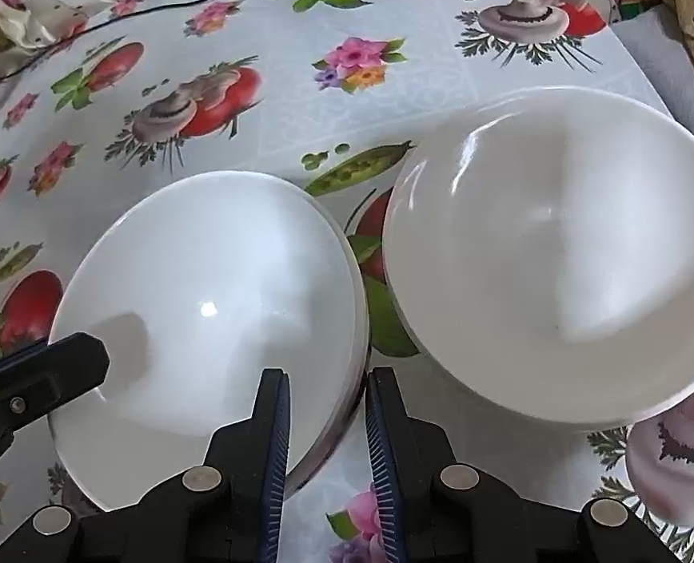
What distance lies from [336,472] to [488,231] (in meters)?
0.102

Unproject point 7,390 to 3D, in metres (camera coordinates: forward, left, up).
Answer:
(0.113, 0.096, -0.032)

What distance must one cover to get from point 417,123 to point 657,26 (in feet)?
1.254

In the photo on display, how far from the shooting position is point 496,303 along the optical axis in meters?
0.165

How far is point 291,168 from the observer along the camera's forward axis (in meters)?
0.249

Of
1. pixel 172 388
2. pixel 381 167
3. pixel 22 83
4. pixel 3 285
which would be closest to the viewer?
pixel 172 388

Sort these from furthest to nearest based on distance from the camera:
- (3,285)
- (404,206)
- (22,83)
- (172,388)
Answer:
(22,83) → (3,285) → (172,388) → (404,206)

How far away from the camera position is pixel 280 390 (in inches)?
4.34

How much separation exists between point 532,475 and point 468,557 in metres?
0.100

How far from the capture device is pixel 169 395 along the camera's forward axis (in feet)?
0.542

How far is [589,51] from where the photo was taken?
0.227 meters

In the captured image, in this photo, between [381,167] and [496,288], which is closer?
[496,288]

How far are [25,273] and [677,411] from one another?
14.33 inches

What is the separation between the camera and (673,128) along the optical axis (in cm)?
12.7

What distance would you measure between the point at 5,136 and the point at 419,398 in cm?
47.3

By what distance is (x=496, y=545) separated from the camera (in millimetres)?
62

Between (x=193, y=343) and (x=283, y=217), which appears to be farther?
(x=193, y=343)

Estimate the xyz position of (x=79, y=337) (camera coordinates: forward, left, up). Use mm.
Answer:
(140, 85, -19)

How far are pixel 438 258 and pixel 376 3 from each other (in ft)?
0.795

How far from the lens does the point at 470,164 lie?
0.508 feet

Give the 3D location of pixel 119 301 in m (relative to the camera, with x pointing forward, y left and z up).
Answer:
(0.165, 0.082, -0.008)

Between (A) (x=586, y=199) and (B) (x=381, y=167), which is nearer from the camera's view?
(A) (x=586, y=199)

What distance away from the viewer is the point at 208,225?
164 mm
